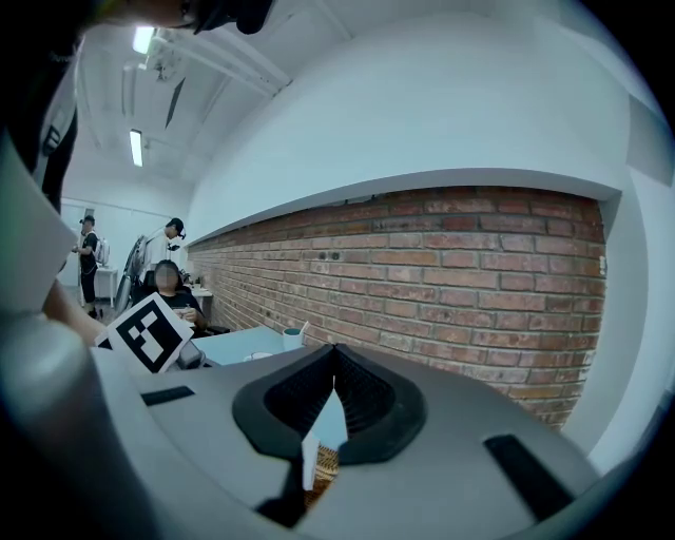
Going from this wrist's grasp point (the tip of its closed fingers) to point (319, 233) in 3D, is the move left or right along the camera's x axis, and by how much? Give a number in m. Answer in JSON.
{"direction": "left", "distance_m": 0.083}

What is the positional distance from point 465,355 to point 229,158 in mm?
2430

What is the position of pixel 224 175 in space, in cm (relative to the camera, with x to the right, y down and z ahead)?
(-124.1, -100.5, 136.4)

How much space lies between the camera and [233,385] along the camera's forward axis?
4.7cm

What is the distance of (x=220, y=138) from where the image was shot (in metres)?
1.805

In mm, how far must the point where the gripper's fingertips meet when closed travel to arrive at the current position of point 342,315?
532

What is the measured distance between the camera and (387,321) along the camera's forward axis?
0.523 metres

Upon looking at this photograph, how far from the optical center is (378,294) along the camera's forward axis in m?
0.549

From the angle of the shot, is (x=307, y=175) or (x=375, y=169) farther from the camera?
(x=307, y=175)

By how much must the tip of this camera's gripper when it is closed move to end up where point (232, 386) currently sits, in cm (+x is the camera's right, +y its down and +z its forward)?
(-3.4, -0.7, -6.0)

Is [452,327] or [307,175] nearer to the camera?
[452,327]

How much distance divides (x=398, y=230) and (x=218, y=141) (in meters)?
3.260

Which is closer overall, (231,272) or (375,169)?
(375,169)

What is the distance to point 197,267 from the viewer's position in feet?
6.945

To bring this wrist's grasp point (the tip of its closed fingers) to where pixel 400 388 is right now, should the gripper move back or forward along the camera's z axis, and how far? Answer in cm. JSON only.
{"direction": "back", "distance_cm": 5.3}

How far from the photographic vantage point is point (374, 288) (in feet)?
1.829

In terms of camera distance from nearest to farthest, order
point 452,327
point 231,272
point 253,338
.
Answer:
1. point 452,327
2. point 253,338
3. point 231,272

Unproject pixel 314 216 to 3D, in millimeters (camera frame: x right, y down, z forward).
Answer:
(-114, -247, 739)

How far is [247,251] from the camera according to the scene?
1088mm

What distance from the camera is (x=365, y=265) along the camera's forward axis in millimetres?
585

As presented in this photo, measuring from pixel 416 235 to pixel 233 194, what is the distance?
1333mm

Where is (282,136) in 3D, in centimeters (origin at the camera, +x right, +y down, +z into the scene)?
(-34.1, -79.5, 77.0)

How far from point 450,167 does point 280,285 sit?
880 millimetres

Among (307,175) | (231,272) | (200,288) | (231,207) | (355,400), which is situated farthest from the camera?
(200,288)

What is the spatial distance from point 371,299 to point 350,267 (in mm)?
146

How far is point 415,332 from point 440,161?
0.513m

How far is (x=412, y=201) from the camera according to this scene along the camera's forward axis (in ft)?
1.642
